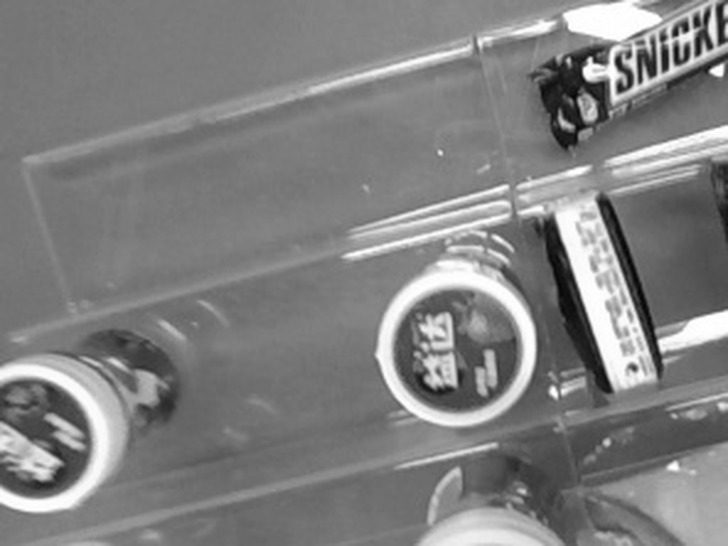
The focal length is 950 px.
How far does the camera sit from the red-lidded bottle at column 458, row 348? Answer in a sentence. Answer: That's 32.5 cm.
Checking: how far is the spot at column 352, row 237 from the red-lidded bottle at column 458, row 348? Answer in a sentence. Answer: It's about 18.0 cm.
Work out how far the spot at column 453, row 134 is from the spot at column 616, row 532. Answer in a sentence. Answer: My estimate is 23.4 cm.
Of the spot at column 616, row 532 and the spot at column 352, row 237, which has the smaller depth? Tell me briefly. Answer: Closer: the spot at column 616, row 532
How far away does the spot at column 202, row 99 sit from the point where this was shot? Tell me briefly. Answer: Roughly 50.4 cm from the viewpoint.
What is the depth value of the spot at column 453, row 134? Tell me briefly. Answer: Somewhere near 48.2 cm.
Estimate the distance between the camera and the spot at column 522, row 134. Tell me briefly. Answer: Approximately 47.5 cm.
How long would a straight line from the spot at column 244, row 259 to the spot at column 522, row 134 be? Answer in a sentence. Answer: I'd say 15.7 cm.
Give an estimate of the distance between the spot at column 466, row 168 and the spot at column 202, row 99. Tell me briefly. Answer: Straight line: 13.9 cm.
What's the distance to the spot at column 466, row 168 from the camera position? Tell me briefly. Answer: Maybe 48.1 cm.
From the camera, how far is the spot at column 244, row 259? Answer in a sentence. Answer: That's 50.7 cm.
